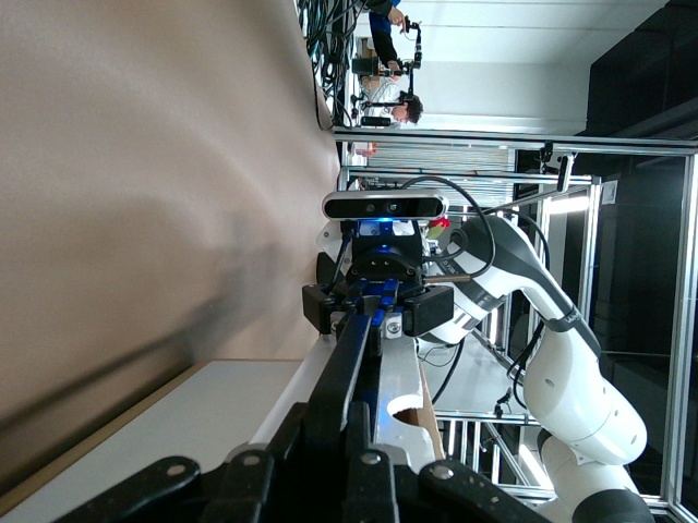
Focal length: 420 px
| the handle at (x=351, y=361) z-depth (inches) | 6.7 |
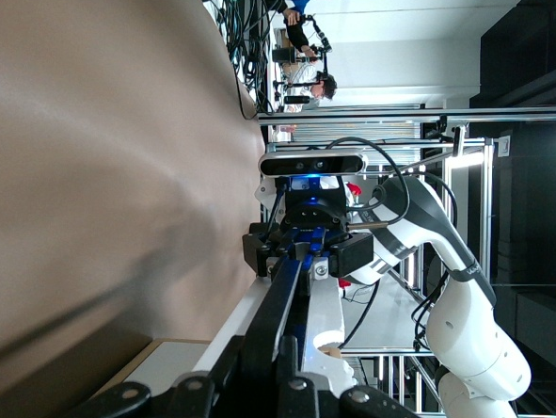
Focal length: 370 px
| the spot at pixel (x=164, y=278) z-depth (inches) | 19.2 |
